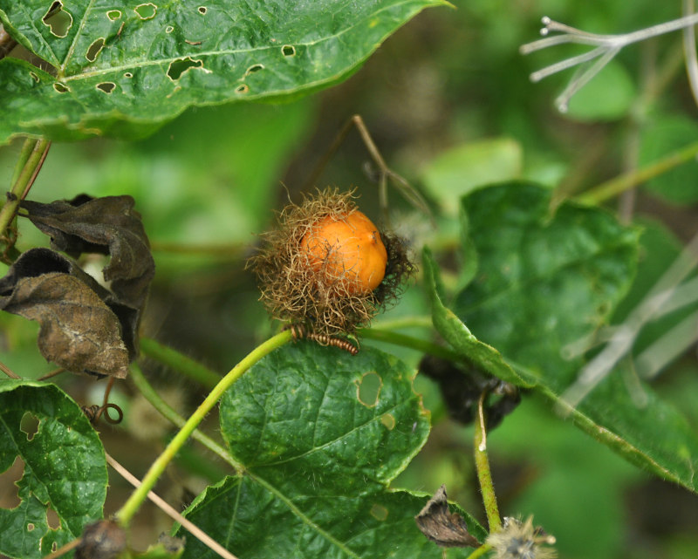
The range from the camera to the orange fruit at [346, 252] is 0.23 meters.
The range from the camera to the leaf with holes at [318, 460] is 0.23 meters.
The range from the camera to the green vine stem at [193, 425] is 0.22 meters.
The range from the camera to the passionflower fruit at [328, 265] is 0.23 meters.
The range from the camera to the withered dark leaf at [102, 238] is 0.23 meters.
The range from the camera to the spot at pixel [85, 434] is 0.22 meters.
